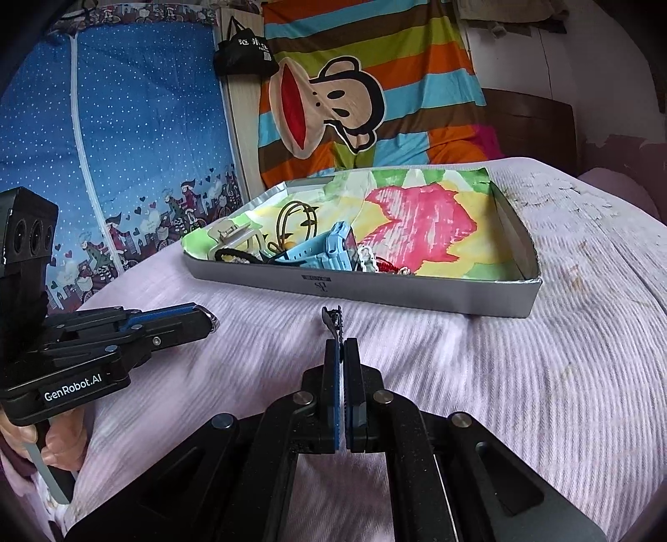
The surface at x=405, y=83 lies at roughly 107.5 centimeters from the camera.
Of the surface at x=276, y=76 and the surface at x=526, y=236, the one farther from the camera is the surface at x=276, y=76.
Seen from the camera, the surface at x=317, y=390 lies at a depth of 8.8 centimeters.
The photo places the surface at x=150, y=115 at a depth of 63.7 centimeters.
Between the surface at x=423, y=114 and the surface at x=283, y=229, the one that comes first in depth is the surface at x=283, y=229.
